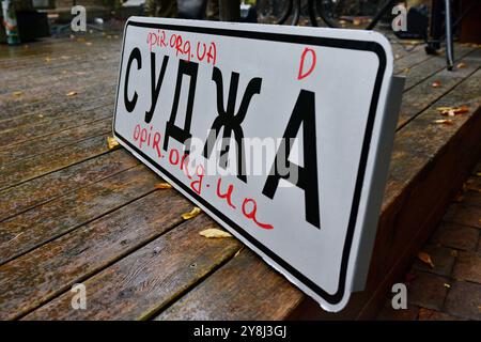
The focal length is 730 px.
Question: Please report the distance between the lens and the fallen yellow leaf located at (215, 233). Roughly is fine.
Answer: Maybe 1.6m.

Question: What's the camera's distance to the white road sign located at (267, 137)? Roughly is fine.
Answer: Around 1.5m.

